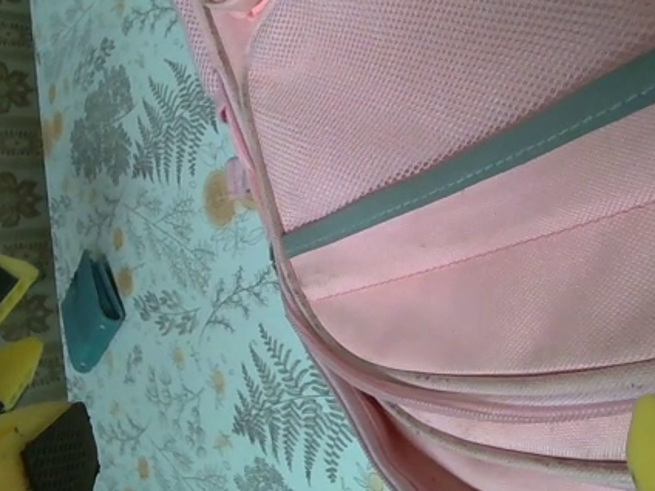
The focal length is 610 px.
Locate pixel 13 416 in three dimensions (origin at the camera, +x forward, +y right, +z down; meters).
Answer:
(0.090, -0.045, 0.024)

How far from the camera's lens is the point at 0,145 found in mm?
740

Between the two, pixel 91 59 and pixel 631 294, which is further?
pixel 91 59

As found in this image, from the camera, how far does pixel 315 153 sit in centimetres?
21.4

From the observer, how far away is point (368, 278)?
0.672 ft

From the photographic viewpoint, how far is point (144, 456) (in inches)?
21.58

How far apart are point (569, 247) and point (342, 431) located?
0.232 metres

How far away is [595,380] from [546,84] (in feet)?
0.237

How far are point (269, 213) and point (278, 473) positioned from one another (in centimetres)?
21.8

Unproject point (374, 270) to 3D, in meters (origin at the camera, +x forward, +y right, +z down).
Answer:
(0.201, 0.016, 0.008)

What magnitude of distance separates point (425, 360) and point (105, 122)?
46.5 cm

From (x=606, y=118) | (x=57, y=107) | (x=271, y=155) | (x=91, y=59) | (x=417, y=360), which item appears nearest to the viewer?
(x=606, y=118)

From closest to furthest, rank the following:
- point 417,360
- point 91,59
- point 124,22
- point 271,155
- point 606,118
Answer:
1. point 606,118
2. point 417,360
3. point 271,155
4. point 124,22
5. point 91,59

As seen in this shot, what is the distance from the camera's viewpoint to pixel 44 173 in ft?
2.521

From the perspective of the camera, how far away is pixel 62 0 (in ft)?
2.032

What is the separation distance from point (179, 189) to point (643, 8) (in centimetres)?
38.7

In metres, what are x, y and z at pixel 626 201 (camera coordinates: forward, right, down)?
(0.131, 0.067, -0.010)

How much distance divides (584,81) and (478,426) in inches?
4.24

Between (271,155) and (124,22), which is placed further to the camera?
(124,22)

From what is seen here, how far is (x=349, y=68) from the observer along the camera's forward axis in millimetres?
192

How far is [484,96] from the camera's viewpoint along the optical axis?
6.01 inches

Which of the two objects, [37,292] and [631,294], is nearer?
[631,294]

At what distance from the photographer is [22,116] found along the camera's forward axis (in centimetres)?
75.8
